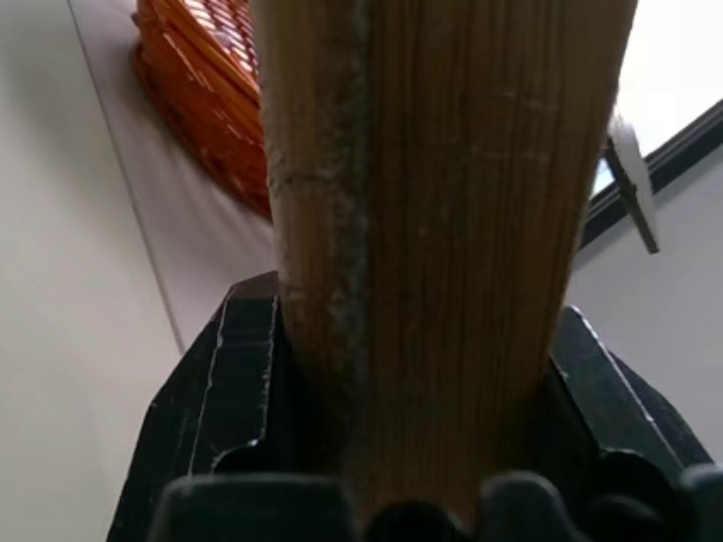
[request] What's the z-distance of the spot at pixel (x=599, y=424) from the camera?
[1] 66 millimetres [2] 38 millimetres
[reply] 1
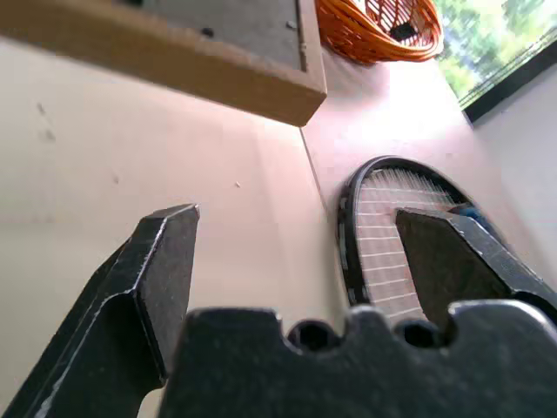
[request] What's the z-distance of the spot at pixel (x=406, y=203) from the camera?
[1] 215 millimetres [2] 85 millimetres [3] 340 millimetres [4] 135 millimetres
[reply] 3
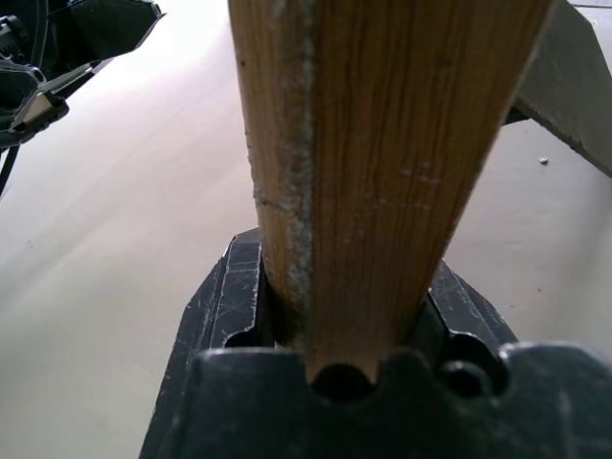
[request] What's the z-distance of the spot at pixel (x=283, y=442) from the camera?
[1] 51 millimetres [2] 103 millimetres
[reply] 1
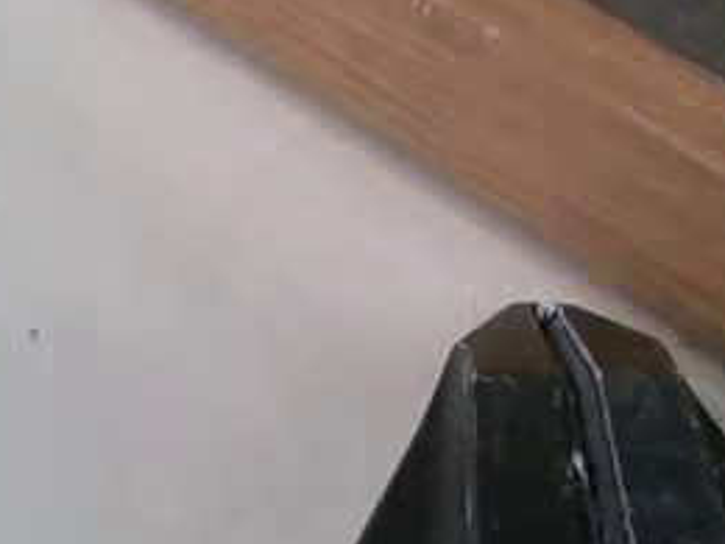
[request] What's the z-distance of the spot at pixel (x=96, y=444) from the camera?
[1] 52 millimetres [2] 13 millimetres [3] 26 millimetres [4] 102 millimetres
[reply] 4
